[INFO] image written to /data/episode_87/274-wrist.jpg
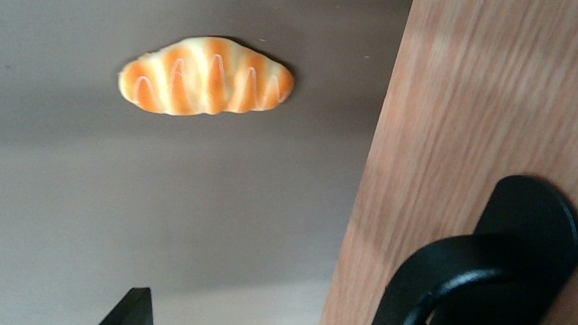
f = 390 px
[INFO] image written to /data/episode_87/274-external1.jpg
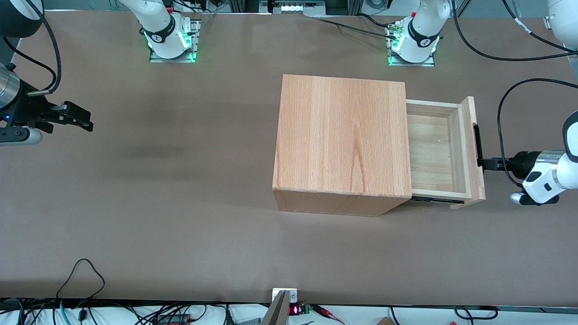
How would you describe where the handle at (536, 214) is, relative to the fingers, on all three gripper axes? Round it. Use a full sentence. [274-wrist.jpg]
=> The three-part move needed to put the fingertips on the handle at (536, 214) is 3 inches right, 2 inches up and 2 inches back.
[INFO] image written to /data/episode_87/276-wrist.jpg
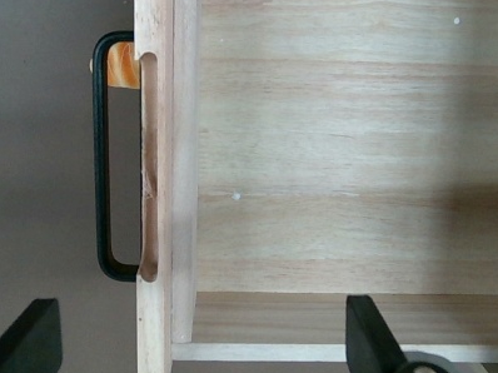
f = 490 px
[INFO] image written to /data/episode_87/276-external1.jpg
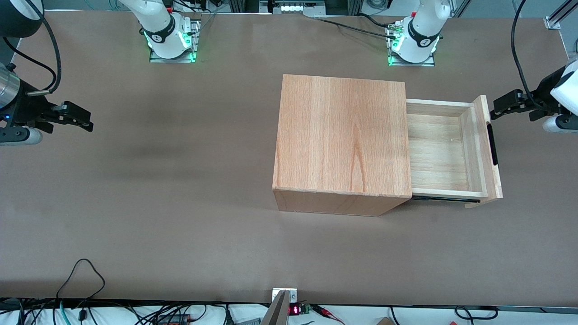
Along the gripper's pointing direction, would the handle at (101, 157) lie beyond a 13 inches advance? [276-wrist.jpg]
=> no
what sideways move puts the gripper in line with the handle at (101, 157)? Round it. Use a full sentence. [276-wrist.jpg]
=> Seen from the wrist camera, the handle at (101, 157) is offset from the fingertips by 3 inches left.
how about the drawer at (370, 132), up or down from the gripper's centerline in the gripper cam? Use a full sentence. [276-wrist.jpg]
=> To point straight at the drawer at (370, 132), the robot's hand shifts in its camera picture up.
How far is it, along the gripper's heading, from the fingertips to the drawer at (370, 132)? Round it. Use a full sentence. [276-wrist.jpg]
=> The fingertips would draw level with the drawer at (370, 132) after a forward move of 8 inches.
